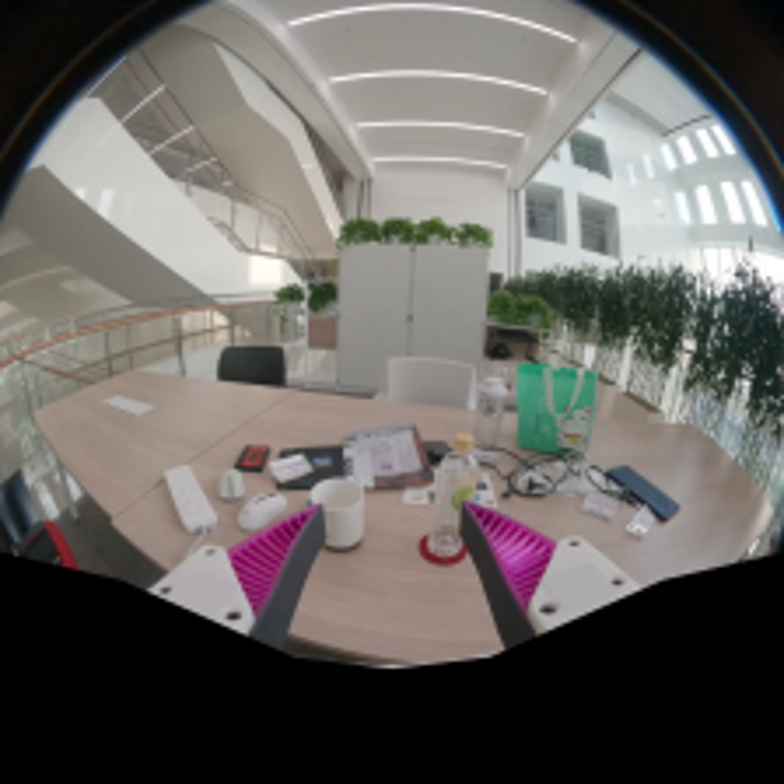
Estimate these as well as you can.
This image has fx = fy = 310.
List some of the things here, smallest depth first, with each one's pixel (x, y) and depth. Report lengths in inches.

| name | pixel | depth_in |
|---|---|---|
| clear plastic bottle | [456, 477] | 16.6 |
| white power strip | [190, 502] | 19.4 |
| white computer mouse | [260, 512] | 19.9 |
| white mug | [341, 502] | 20.2 |
| white computer mouse | [232, 484] | 22.6 |
| black cable | [544, 488] | 25.4 |
| magazine | [393, 456] | 30.1 |
| green tote bag | [554, 404] | 31.3 |
| clear plastic bottle | [491, 393] | 31.6 |
| white chair | [418, 379] | 50.8 |
| black chair | [257, 365] | 66.8 |

